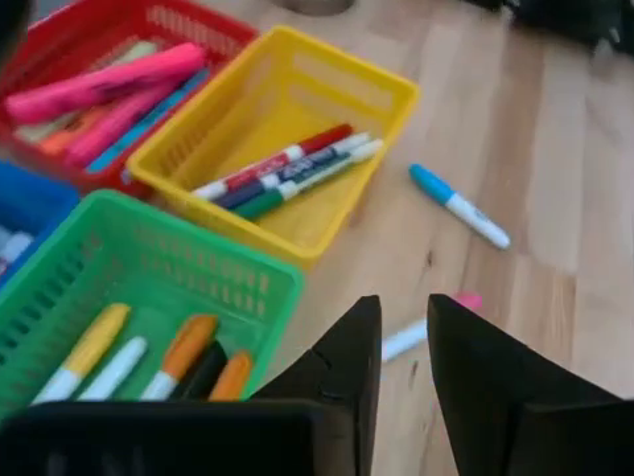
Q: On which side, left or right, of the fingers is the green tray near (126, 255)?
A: Easy: left.
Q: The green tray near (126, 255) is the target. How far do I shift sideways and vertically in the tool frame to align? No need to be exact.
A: In gripper coordinates, pointing the fingers straight at the green tray near (126, 255) calls for a shift of 14 centimetres to the left and 3 centimetres down.
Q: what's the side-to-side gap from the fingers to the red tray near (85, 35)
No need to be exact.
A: It's 21 centimetres to the left.
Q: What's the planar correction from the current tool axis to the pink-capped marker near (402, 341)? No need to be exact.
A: Shift 1 centimetre to the right and 9 centimetres down.
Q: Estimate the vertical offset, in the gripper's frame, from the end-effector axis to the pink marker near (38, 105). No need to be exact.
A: The TCP, moving up or down in gripper coordinates to center on the pink marker near (38, 105), needs to go 5 centimetres up.
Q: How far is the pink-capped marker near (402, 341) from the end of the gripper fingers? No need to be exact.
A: Estimated at 15 centimetres.
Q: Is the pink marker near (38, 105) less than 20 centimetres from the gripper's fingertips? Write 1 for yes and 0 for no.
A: 0
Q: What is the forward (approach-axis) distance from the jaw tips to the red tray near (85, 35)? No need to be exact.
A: 22 centimetres along the approach axis.
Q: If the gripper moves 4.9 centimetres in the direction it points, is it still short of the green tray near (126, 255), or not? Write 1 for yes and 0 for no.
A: 1
